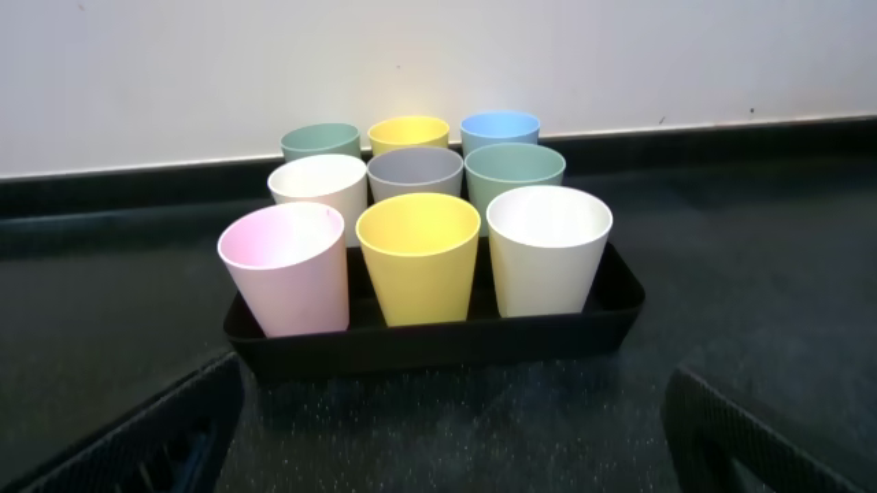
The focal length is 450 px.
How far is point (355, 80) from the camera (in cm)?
44.2
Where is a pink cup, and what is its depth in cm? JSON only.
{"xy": [285, 267], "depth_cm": 23.7}
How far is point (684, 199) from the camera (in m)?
0.454
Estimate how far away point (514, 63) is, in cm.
44.4
